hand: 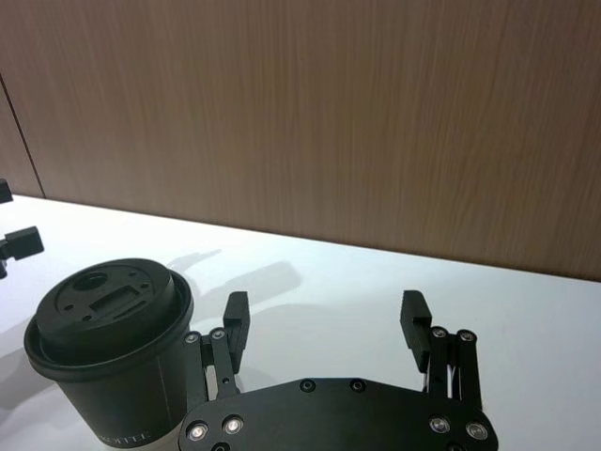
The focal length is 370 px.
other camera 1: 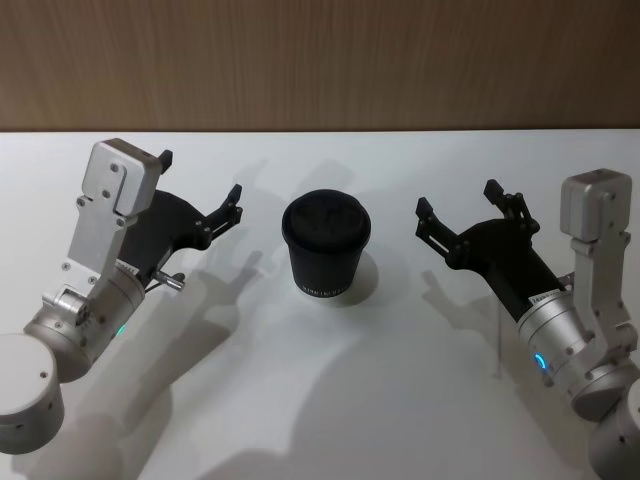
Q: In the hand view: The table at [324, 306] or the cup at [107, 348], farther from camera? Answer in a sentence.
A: I'd go with the table.
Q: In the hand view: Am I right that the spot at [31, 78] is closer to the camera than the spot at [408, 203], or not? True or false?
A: False.
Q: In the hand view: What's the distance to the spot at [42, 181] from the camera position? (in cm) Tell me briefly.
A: Around 59.1 centimetres.
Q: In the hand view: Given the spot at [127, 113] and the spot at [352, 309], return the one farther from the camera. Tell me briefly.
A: The spot at [127, 113], by depth.
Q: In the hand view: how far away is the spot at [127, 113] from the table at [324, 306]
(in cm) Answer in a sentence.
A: They're about 35.6 centimetres apart.
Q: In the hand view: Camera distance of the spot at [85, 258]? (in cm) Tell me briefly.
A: Roughly 44.7 centimetres from the viewpoint.
